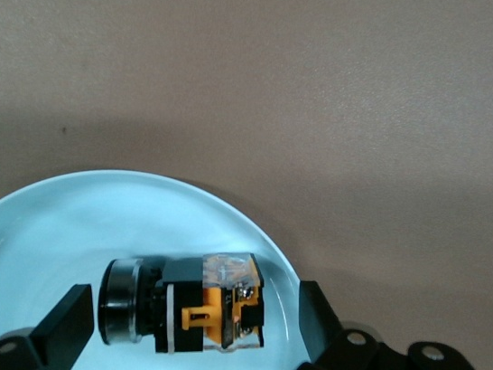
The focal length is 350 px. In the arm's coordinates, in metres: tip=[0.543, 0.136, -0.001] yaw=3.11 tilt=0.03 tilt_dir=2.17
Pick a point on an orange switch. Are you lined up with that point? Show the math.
Orange switch: at (186, 302)
Spot straight below the gripper: (198, 289)
Offset right in the image ≈ -0.003 m
Offset up in the image ≈ 0.009 m, ignoring height (the point only appears below the landing spot because of the viewpoint)
Image right, in the arm's axes = (cos(yaw), sin(yaw)) = (cos(3.11), sin(3.11)) = (-1.000, 0.032)
Image up, in the arm's axes = (-sin(yaw), cos(yaw)) = (-0.032, -1.000)
Move = offset right × image right + offset up × image up = -0.003 × (-1.000, 0.032) + 0.009 × (-0.032, -1.000) = (0.003, -0.009) m
Goal = tip + move = (0.543, 0.136) + (0.003, -0.009) = (0.546, 0.127) m
Distance to move = √(0.003² + (-0.009)²) = 0.009 m
Lined up (within 0.02 m)? 0.009 < 0.02, so yes
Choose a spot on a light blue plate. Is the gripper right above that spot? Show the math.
Light blue plate: at (38, 235)
Spot straight below the gripper: (198, 289)
Offset right in the image ≈ -0.074 m
Offset up in the image ≈ 0.027 m
Image right, in the arm's axes = (cos(yaw), sin(yaw)) = (cos(3.11), sin(3.11)) = (-1.000, 0.032)
Image up, in the arm's axes = (-sin(yaw), cos(yaw)) = (-0.032, -1.000)
Move = offset right × image right + offset up × image up = -0.074 × (-1.000, 0.032) + 0.027 × (-0.032, -1.000) = (0.073, -0.029) m
Goal = tip + move = (0.543, 0.136) + (0.073, -0.029) = (0.616, 0.107) m
Distance to move = √(0.073² + (-0.029)²) = 0.079 m
Lined up (within 0.02 m)? 0.079 ≥ 0.02, so no
